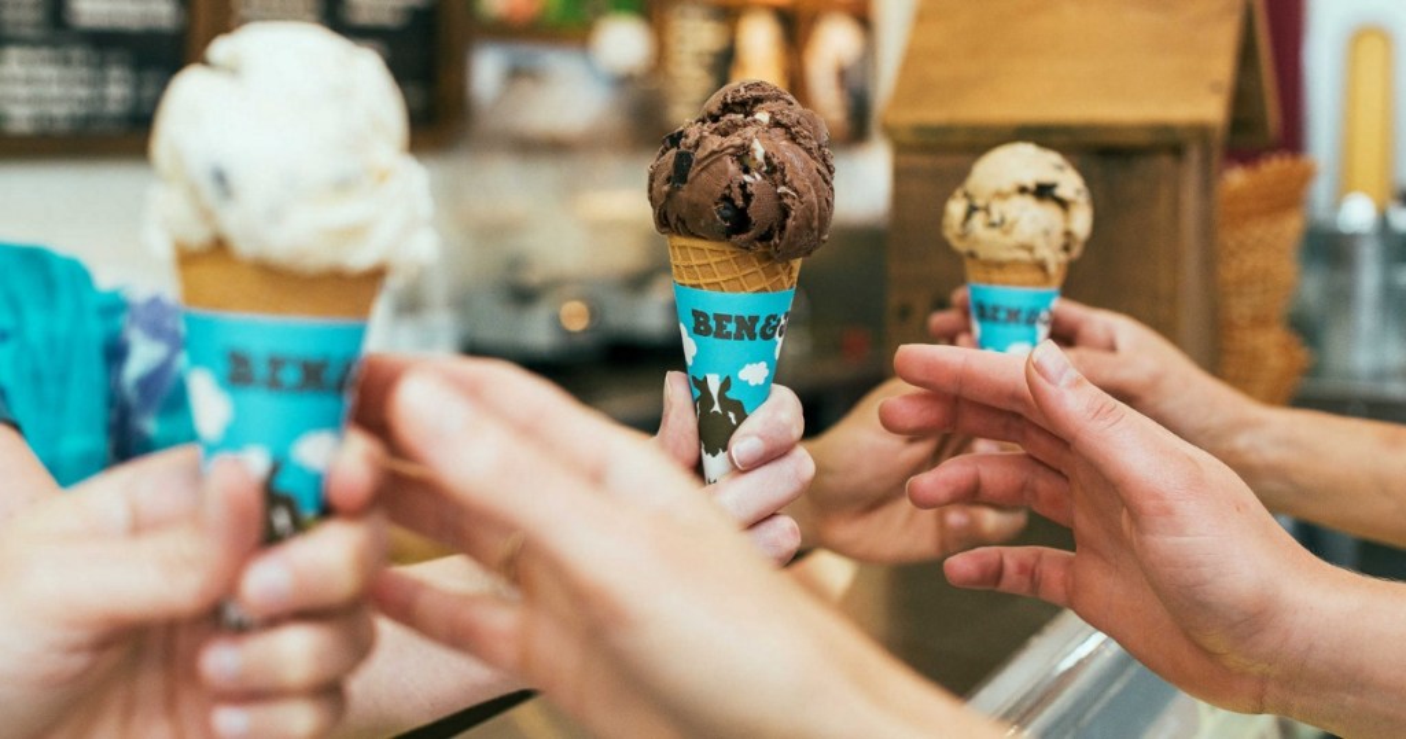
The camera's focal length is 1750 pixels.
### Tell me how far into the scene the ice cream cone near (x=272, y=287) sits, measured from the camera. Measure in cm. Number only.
47.6

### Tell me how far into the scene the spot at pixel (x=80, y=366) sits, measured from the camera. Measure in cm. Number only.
91.6

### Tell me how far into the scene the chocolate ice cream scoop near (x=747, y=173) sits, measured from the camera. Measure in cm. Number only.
61.8

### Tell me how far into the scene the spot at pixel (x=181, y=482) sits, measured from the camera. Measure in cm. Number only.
49.8

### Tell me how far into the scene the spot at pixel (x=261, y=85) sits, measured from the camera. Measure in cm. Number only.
46.6

